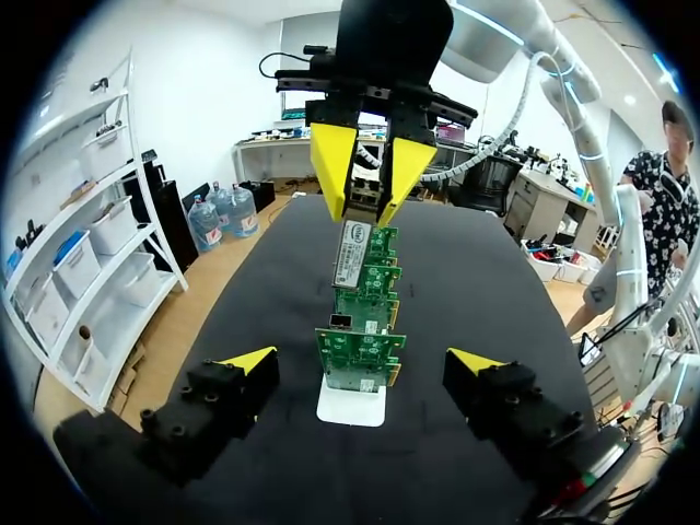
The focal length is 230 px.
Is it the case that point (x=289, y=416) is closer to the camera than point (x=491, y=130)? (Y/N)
Y

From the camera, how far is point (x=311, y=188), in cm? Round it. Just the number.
288

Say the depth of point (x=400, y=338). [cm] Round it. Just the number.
16

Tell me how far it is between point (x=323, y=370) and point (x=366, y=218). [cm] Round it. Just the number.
24

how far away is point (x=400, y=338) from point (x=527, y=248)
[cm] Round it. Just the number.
194

